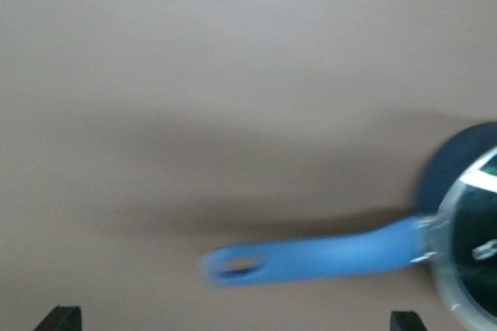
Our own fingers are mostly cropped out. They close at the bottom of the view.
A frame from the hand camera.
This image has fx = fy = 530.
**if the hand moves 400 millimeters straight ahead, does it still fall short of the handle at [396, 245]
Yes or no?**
no

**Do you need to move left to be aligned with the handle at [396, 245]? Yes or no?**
no

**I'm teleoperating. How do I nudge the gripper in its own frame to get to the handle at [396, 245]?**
right 107 millimeters, down 54 millimeters and forward 235 millimeters

